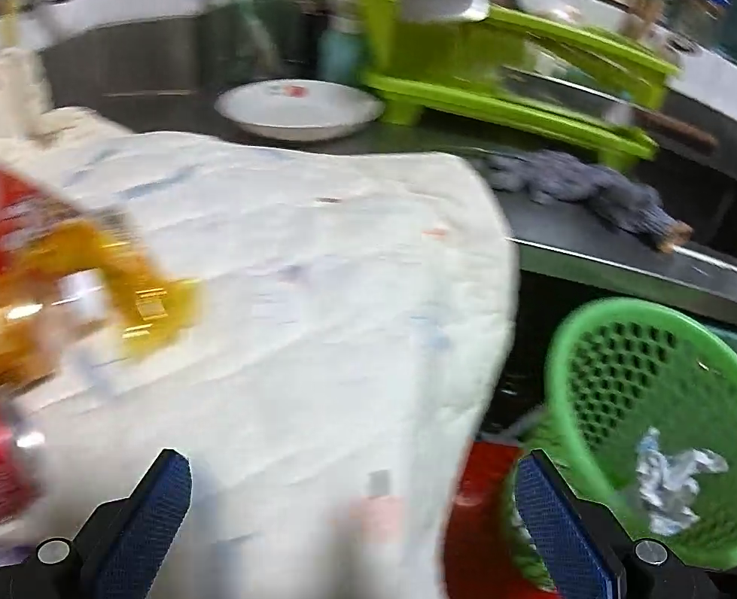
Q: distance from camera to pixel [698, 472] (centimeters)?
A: 35.7 centimeters
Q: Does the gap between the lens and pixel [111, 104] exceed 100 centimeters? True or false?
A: false
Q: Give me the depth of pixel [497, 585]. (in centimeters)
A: 41.9 centimeters
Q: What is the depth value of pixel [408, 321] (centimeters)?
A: 29.0 centimeters
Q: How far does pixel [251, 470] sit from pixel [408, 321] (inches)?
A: 5.3 inches
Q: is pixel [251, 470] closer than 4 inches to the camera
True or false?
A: false
